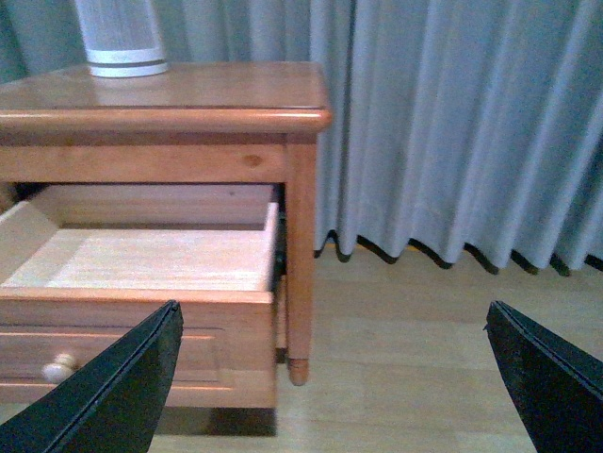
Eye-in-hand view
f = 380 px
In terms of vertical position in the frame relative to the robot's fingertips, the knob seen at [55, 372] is further down.
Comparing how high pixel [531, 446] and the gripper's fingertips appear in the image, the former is lower.
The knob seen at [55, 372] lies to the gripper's left.
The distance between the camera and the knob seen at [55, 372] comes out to 36 cm.
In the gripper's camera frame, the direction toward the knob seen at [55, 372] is down.
